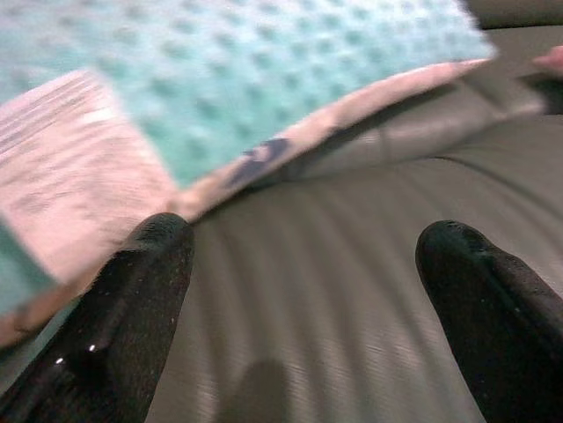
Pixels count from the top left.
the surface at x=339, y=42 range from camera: 226 mm
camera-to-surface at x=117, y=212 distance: 125 mm
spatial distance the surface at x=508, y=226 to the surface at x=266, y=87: 165 mm
